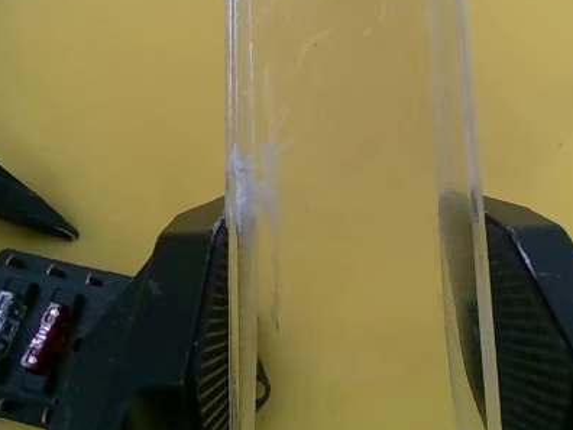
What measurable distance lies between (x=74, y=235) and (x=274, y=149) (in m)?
0.130

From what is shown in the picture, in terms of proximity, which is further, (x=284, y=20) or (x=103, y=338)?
(x=284, y=20)

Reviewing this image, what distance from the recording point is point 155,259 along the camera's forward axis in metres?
0.073

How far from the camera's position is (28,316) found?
18.0 cm

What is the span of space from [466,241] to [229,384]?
4.0 centimetres

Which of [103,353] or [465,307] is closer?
[103,353]

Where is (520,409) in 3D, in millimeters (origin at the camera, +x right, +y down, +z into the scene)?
(29, 24, 72)

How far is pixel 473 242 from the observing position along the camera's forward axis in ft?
0.270

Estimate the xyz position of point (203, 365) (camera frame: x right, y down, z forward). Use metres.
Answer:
(-0.009, 0.016, 0.063)

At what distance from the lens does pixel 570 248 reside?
7.2 centimetres

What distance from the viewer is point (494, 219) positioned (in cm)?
7.8

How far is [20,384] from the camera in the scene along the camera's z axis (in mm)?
171

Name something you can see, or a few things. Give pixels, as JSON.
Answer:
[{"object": "clear cover", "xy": [353, 181]}]

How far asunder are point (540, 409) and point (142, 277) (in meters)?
0.050

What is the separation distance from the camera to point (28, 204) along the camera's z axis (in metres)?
0.198

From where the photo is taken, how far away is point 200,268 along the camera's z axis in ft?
0.233

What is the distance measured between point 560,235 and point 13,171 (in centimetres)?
19.5

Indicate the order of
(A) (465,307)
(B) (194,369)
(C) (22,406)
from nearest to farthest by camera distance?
1. (B) (194,369)
2. (A) (465,307)
3. (C) (22,406)
